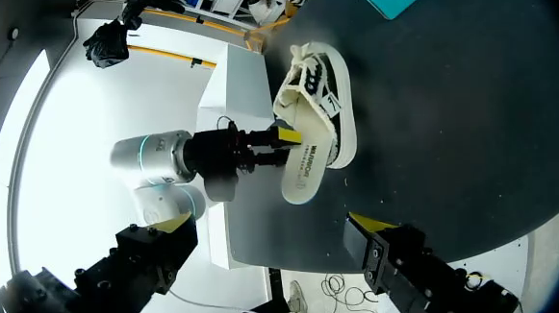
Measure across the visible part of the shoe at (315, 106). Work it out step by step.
True span ~ 13.3 cm
Edges: (274, 111), (351, 102)
Apparent span = sqrt((351 - 274)**2 + (111 - 102)**2) = 78 px
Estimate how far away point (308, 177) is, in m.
0.291
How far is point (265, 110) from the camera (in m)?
0.551
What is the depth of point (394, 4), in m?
0.225
